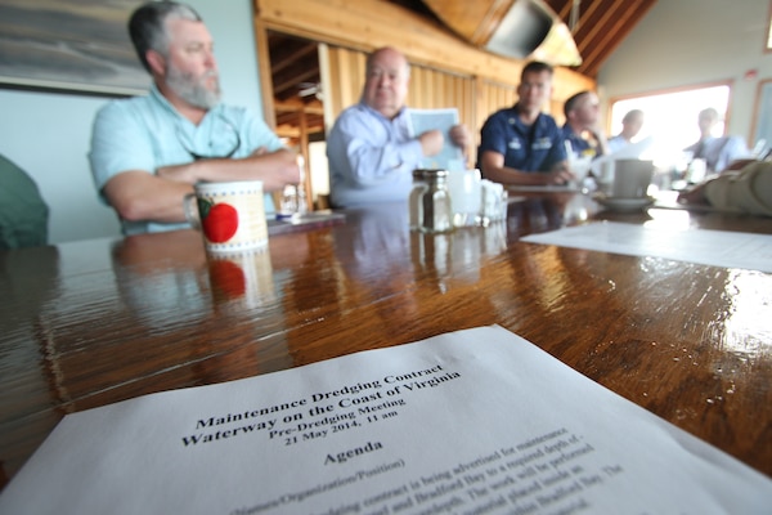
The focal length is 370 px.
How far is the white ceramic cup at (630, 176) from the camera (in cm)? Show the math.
Endpoints: (613, 179), (651, 179)
Real span ≈ 8.3 cm
Span in the image = 651 − 613 = 38 px
Depth = focal length × real span / span in the image = 370 × 8.3 / 38 = 80.8 cm
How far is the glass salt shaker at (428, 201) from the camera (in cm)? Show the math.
Endpoints: (428, 169), (431, 233)
Real span ≈ 10.2 cm
Span in the image = √((431 − 428)² + (233 − 169)²) = 64 px
Depth = focal length × real span / span in the image = 370 × 10.2 / 64 = 59.0 cm
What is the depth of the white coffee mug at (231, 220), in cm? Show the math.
Endpoints: (198, 217), (266, 217)
Real span ≈ 9.3 cm
Span in the image = 266 − 198 = 68 px
Depth = focal length × real span / span in the image = 370 × 9.3 / 68 = 50.6 cm
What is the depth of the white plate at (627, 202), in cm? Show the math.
Endpoints: (592, 198), (654, 201)
Real span ≈ 13.2 cm
Span in the image = √((654 − 592)² + (201 − 198)²) = 62 px
Depth = focal length × real span / span in the image = 370 × 13.2 / 62 = 78.8 cm
